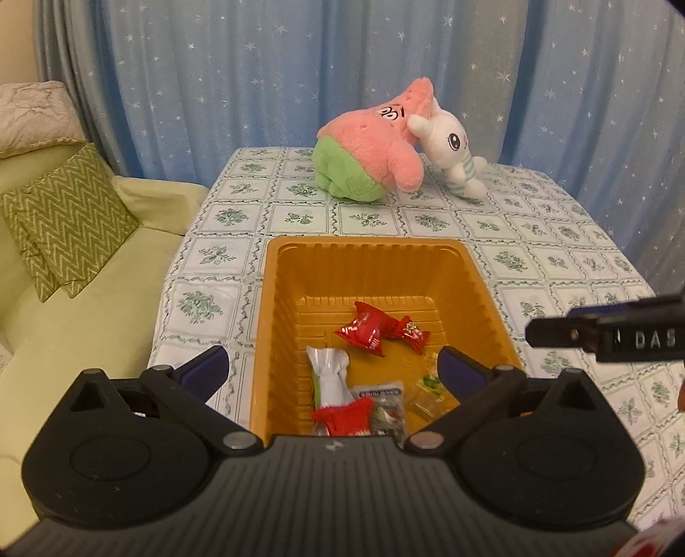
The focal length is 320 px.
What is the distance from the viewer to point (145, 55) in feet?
2.377

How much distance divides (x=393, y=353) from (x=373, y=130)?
0.315 meters

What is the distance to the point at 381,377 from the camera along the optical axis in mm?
287

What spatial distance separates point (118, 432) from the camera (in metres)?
0.053

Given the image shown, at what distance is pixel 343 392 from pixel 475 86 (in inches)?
28.02

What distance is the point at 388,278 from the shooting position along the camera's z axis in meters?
0.348

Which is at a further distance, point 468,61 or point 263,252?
point 468,61

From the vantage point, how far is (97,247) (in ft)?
2.648

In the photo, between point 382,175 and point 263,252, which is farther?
point 382,175

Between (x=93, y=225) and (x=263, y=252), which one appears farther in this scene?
(x=93, y=225)

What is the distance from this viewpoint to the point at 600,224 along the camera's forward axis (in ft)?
2.511

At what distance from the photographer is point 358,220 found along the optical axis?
465 mm

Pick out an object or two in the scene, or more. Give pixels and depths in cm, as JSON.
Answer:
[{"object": "white plush rabbit", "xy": [450, 142], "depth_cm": 45.9}, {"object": "star-dotted blue curtain", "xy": [257, 77], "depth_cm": 72.6}, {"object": "glossy orange-gold plastic tray", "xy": [278, 300], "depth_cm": 28.2}, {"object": "pink-and-green plush star", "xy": [368, 163], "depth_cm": 43.5}]

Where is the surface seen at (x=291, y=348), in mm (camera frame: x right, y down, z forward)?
(-39, 71, 285)

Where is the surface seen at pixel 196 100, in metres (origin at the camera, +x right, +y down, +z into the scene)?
(-0.418, -0.519, 0.810)

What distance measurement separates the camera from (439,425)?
0.065 m

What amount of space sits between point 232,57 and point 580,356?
97.9cm

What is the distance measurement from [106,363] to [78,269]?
35.3cm
